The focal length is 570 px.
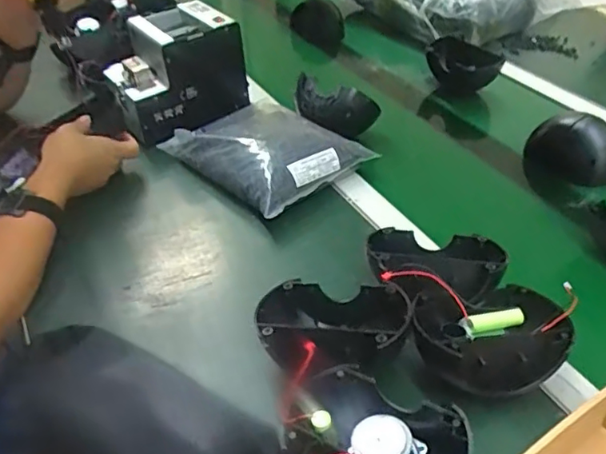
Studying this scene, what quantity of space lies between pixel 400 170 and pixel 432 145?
57 millimetres

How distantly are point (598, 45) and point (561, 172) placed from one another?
0.560 metres

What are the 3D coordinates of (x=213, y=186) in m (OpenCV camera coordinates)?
(-0.120, -0.054, 0.774)

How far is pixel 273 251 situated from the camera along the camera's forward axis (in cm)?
66.3

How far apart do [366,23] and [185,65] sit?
1.959ft

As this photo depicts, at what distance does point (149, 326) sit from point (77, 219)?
0.745ft

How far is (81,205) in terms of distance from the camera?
29.76 inches

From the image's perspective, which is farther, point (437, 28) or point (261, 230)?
point (437, 28)

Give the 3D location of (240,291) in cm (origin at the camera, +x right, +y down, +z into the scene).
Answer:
(-6.7, 6.8, 61.0)

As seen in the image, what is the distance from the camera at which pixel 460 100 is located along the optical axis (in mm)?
989

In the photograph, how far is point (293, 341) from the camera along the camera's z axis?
0.491 m

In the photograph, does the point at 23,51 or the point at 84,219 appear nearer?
the point at 84,219

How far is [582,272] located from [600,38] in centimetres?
74.5

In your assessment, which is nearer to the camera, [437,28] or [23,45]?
[23,45]

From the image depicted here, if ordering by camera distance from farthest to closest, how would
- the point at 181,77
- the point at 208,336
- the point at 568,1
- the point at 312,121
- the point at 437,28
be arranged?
the point at 568,1, the point at 437,28, the point at 181,77, the point at 312,121, the point at 208,336

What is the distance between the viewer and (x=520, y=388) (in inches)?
18.78

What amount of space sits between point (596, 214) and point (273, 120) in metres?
0.437

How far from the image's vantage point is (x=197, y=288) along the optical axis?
0.622 m

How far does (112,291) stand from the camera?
63.4cm

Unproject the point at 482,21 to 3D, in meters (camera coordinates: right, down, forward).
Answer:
(0.338, -0.388, 1.083)

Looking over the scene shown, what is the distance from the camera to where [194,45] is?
2.852 feet

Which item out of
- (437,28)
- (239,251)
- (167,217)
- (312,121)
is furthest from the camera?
(437,28)

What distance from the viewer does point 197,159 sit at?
0.788m
